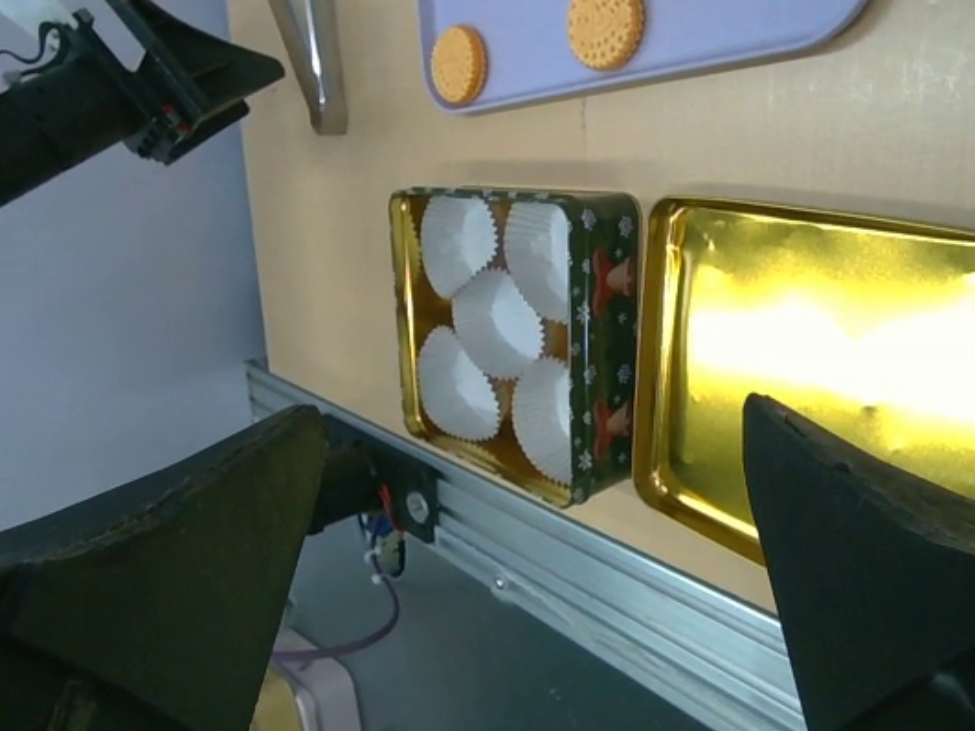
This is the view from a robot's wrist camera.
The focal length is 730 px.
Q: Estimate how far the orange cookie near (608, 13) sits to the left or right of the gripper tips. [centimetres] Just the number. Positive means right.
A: 3.3
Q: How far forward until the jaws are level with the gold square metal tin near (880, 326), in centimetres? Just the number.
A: 11.4
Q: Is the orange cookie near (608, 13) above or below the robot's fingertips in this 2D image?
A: above
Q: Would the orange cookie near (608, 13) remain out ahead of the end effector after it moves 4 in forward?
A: yes
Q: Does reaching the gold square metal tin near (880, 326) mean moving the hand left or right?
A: right
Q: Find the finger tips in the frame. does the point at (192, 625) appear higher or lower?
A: lower
